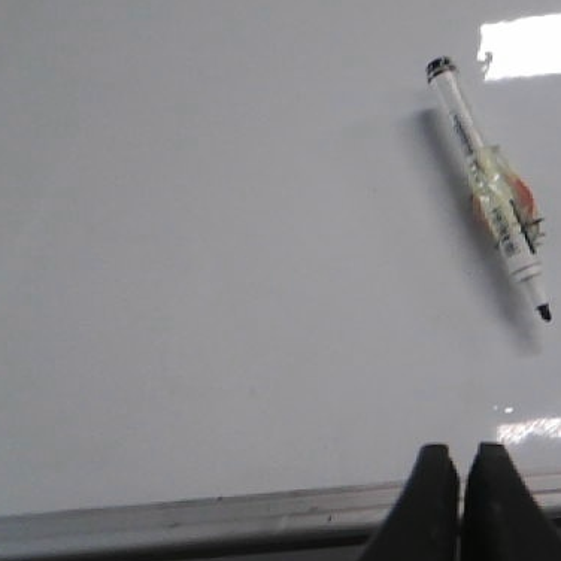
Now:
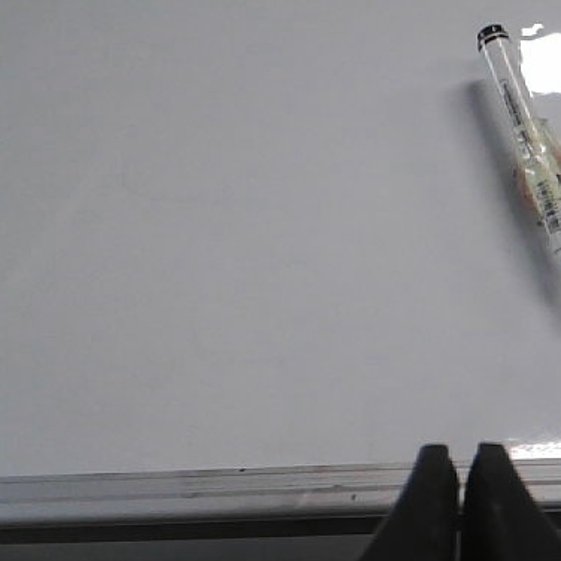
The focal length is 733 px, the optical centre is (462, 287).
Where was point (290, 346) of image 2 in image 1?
[262, 377]
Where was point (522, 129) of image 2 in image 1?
[475, 157]
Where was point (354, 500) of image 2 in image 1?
[331, 522]
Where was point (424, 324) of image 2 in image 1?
[391, 348]
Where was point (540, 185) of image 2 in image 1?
[495, 212]
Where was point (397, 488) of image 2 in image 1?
[374, 506]
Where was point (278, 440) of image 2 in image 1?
[255, 469]
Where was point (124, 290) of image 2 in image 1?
[98, 331]
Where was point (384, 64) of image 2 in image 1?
[340, 96]
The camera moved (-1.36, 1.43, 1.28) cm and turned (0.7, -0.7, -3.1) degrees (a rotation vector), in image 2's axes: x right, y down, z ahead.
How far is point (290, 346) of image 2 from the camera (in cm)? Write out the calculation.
Match in image 1: (262, 377)
Lens distortion: small
Without the rotation = (262, 377) rotated by (-0.7, 0.7, 3.1) degrees = (266, 375)
Parallax in y = 375 - 346 = 29 px
Pixels from centre = 375 - 287 = 88 px
Depth = (focal length × move down - pixels from centre × move ahead) / parallax = (733 × 1.43 - 88 × 1.28) / 29 = (1048.19 - 112.64) / 29 = 935.55 / 29 = 32.3 cm
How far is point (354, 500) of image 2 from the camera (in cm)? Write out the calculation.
Match in image 1: (331, 522)
Lens distortion: small
Without the rotation = (331, 522) rotated by (-0.7, 0.7, 3.1) degrees = (327, 524)
Parallax in x = 327 - 354 = -27 px
Pixels from centre = 327 - 462 = -135 px
Depth = (focal length × move right - pixels from centre × move ahead) / parallax = (733 × (-1.36) - (-135) × 1.28) / (-27) = (-996.88 - (-172.8)) / (-27) = -824.08 / (-27) = 30.5 cm
